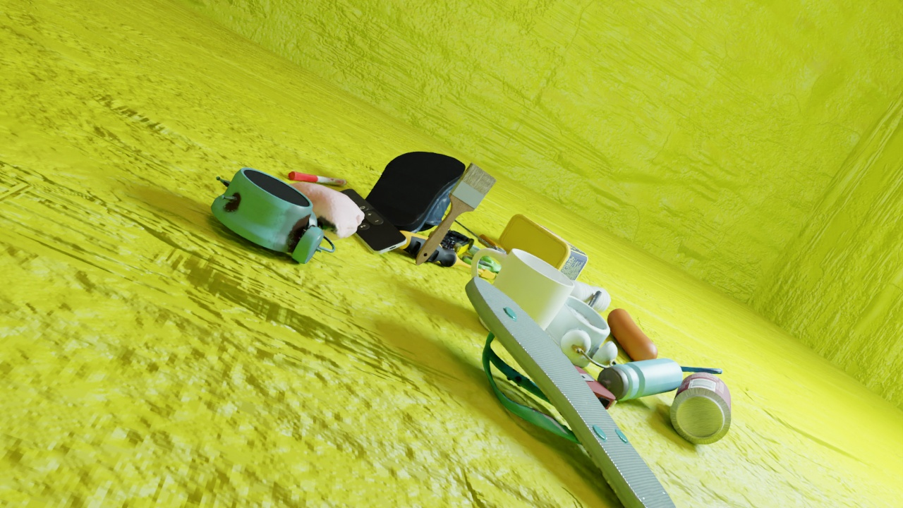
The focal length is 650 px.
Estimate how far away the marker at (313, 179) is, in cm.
93.5
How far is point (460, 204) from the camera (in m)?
0.793
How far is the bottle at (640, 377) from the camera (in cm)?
73.7
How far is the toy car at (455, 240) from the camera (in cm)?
94.2
